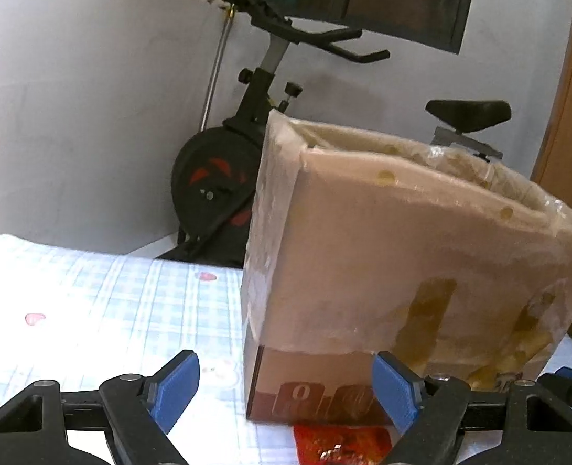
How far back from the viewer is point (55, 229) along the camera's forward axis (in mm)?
1056

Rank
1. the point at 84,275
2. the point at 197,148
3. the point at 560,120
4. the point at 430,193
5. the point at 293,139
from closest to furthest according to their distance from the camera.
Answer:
the point at 430,193 < the point at 293,139 < the point at 84,275 < the point at 560,120 < the point at 197,148

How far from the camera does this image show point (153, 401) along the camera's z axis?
3.57 inches

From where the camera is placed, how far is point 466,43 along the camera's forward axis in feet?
3.56

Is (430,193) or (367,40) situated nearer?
(430,193)

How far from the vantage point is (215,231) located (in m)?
1.34

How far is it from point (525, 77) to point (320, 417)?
121.3cm

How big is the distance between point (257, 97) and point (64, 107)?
0.58m

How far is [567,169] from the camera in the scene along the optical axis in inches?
23.62

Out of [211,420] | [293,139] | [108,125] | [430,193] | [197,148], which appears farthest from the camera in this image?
[197,148]

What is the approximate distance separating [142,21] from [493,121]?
1.07 metres

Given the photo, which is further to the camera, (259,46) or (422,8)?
(259,46)

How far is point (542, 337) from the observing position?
0.950 ft

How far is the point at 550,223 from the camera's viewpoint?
24.1 cm

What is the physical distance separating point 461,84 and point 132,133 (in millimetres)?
1089

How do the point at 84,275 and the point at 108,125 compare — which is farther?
the point at 108,125

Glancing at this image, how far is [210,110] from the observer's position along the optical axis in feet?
4.99

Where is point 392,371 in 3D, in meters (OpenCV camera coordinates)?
(0.034, 0.044, 0.116)

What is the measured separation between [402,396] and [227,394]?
255 mm

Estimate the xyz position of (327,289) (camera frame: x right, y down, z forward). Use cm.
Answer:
(2.6, 3.5, 24.6)

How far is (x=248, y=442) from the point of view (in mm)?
280

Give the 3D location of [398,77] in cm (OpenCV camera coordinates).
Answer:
(37.3, -52.4, 121.6)

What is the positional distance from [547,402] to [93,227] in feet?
4.38
